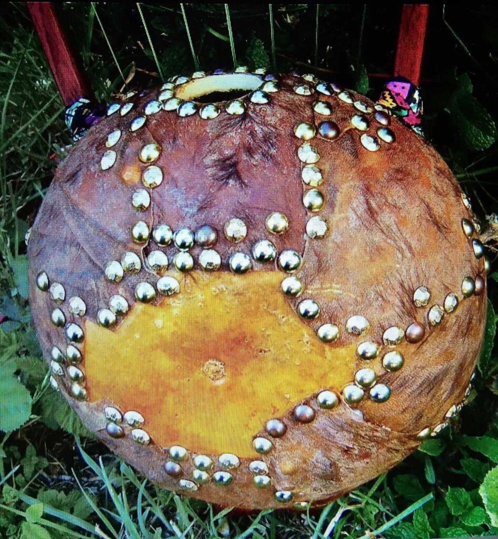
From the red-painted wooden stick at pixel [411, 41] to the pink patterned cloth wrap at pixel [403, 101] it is 0.04 m.
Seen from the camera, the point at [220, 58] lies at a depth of 0.82 m.
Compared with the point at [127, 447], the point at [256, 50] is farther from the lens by 0.13 m.
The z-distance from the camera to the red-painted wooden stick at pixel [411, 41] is 0.65 m.
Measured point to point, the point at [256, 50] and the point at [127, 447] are 0.35 m apart.
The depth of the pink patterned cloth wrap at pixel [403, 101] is 0.66 m.
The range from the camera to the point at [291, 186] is 0.58 m.
